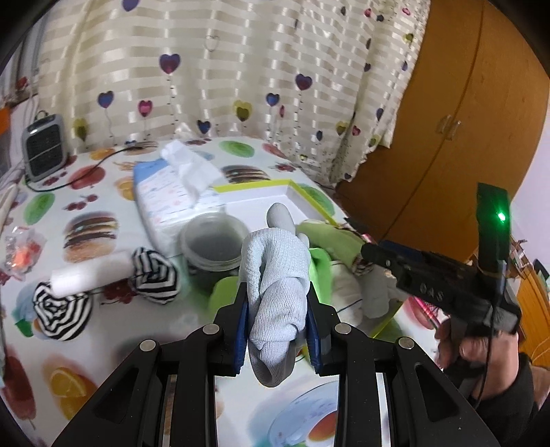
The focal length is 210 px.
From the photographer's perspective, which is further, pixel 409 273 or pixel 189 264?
pixel 189 264

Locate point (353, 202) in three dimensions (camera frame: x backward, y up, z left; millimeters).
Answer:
(-1094, 169, -433)

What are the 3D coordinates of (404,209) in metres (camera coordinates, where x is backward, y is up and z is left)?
(-0.871, 0.116, -0.618)

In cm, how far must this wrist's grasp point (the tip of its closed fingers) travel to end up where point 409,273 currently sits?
10.1

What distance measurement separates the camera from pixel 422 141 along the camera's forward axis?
0.707 m

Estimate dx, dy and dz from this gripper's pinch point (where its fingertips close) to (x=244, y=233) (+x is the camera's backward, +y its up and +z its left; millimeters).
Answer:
(-81, 34, 29)

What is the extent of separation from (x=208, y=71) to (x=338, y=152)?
2.335 feet

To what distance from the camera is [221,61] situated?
432 millimetres

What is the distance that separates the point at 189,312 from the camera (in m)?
0.194

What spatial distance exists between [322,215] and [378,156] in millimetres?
801

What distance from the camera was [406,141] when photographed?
774mm

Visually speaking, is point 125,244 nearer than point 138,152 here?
Yes

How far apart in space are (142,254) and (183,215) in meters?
0.063

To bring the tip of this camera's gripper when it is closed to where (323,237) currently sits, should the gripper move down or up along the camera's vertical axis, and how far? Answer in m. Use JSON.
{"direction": "up", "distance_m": 0.030}

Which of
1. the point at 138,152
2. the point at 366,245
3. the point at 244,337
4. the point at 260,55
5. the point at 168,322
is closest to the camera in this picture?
the point at 244,337

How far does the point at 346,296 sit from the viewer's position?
0.679 ft

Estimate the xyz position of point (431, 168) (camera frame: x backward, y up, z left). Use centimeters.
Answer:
(-70.5, 28.5, -68.8)

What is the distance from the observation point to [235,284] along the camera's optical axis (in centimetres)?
16.6

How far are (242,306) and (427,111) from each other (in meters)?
1.046

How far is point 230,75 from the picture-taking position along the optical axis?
486 mm

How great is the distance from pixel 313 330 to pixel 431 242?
992 mm

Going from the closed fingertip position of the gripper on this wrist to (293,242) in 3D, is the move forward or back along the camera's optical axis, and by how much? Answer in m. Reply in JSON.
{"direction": "back", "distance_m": 0.024}

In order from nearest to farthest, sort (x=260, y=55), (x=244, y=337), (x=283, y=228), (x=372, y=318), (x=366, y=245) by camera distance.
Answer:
(x=244, y=337) < (x=283, y=228) < (x=366, y=245) < (x=372, y=318) < (x=260, y=55)

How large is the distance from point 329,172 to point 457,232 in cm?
69.2

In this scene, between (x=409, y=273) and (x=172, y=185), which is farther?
(x=172, y=185)

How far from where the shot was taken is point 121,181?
0.305 meters

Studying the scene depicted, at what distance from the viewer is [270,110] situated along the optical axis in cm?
59.8
